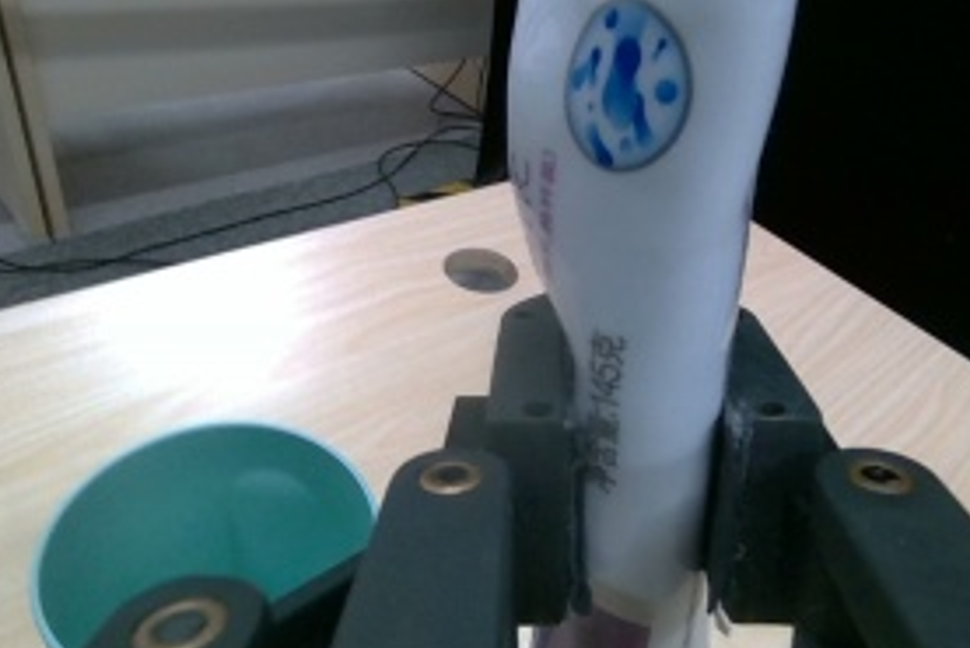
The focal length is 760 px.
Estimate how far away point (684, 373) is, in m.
0.08
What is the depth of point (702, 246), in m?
0.07
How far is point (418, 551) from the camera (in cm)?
6.1
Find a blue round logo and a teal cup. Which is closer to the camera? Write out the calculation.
Blue round logo: pixel (628, 85), depth ≈ 6.7 cm
Teal cup: pixel (232, 499), depth ≈ 25.4 cm
Compare the depths: 6.7 < 25.4
Closer: blue round logo
